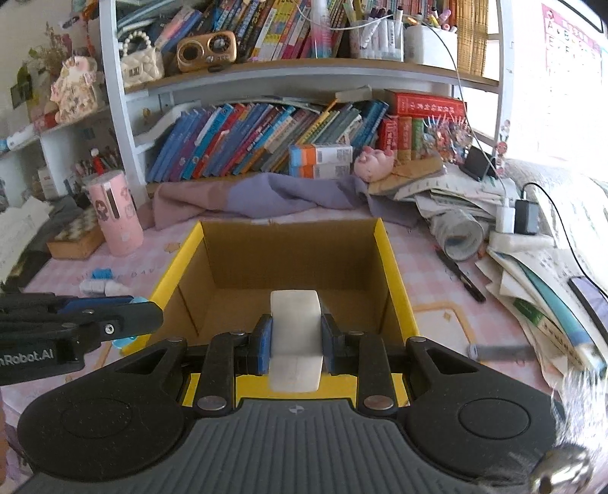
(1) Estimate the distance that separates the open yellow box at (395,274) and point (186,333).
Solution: 24.8 centimeters
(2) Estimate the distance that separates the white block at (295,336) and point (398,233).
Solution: 46.5 centimeters
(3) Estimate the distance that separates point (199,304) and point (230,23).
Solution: 62.9 centimeters
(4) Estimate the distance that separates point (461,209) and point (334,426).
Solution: 52.1 centimeters
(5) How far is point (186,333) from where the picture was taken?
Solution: 31.6 centimeters
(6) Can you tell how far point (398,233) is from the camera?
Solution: 53.4 centimeters
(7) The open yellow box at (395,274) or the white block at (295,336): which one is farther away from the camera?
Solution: the open yellow box
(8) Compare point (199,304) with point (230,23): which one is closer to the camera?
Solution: point (199,304)
